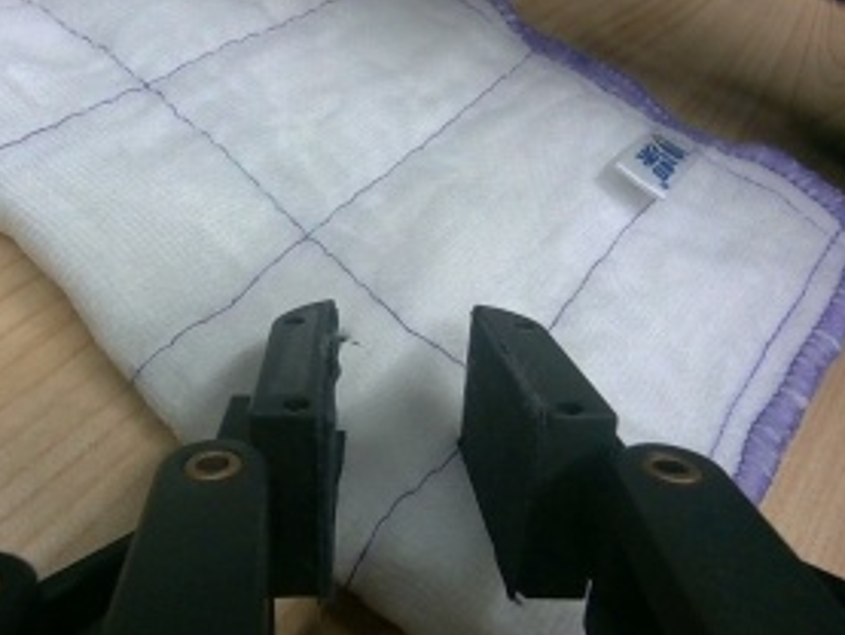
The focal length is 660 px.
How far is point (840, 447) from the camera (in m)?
0.131
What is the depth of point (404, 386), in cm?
10.2
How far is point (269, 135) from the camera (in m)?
0.134
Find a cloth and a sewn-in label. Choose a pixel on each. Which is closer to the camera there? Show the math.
Cloth: pixel (248, 145), depth ≈ 13.0 cm
Sewn-in label: pixel (654, 163), depth ≈ 15.8 cm
Compare the depths: 13.0 < 15.8
Answer: cloth
